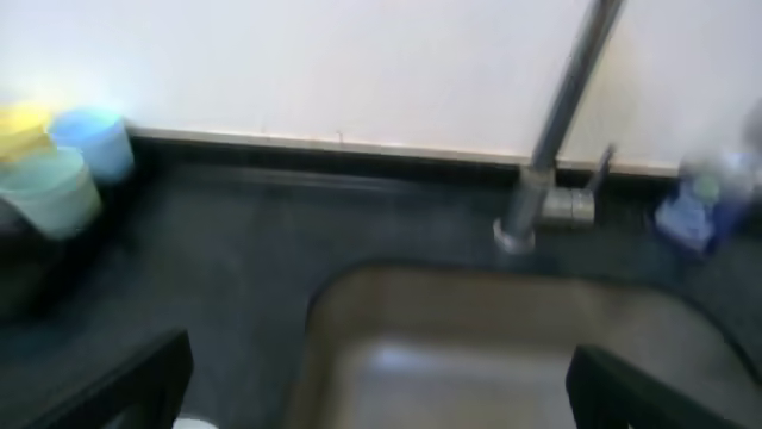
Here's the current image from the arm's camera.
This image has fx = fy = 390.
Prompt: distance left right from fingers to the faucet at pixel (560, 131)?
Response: Right: 0.18 meters

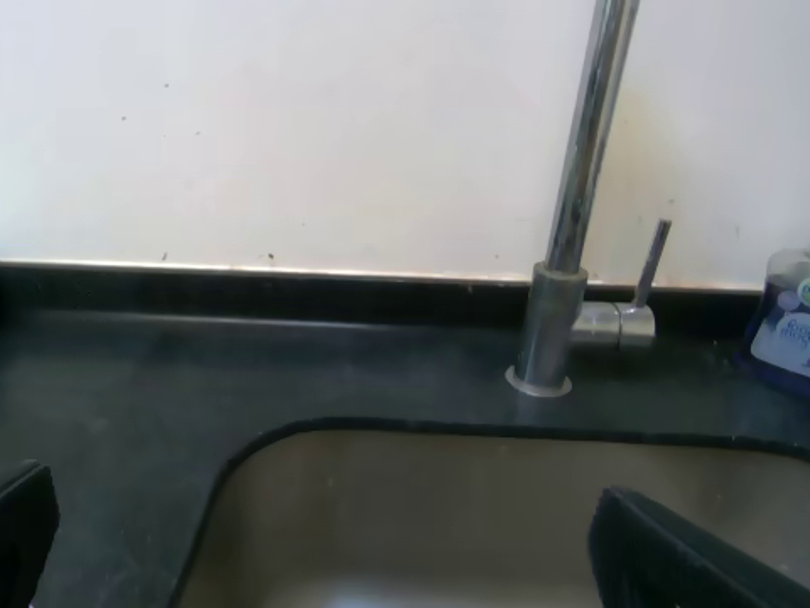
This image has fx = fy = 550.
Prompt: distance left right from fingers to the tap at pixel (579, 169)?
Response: Right: 0.17 meters

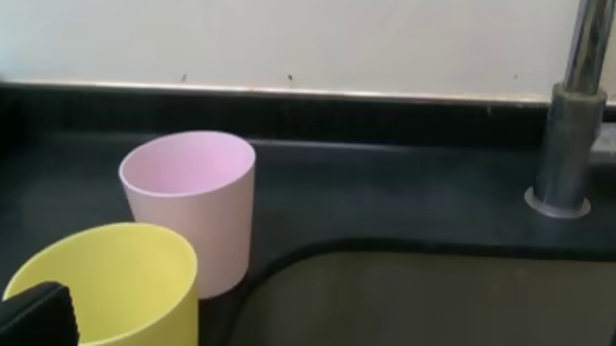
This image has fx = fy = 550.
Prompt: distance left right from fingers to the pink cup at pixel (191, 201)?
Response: Left: 0.08 meters

